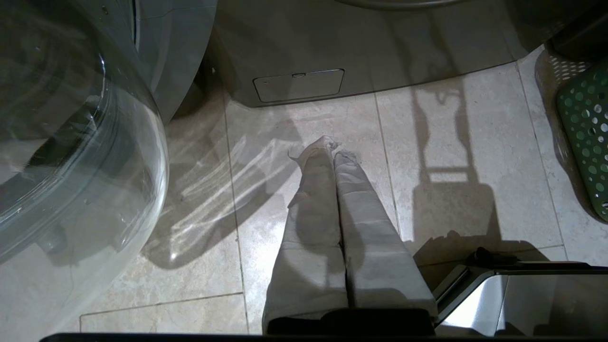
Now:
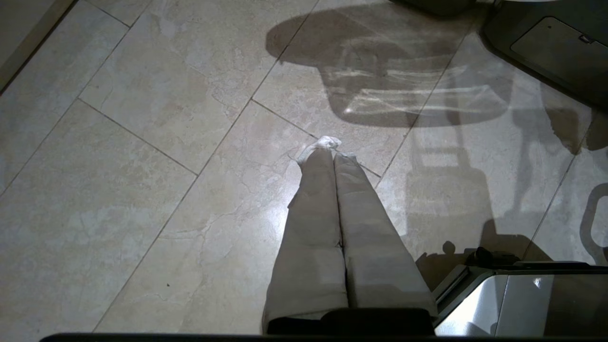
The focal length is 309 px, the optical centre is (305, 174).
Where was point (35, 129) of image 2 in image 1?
out of view
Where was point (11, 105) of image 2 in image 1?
out of view
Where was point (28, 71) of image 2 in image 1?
out of view
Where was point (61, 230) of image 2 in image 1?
out of view
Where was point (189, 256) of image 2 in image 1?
out of view
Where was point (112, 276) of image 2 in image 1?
out of view
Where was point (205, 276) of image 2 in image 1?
out of view
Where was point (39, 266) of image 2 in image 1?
out of view
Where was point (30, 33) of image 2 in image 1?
out of view
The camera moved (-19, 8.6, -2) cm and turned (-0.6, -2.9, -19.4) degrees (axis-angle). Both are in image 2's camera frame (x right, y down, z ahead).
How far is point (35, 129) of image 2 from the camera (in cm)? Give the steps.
Same point in image 1: out of view, so can't triangulate
Depth by eye ≈ 67.1 cm
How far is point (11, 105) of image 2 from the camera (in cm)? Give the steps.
Same point in image 1: out of view, so can't triangulate
Depth by eye ≈ 67.7 cm
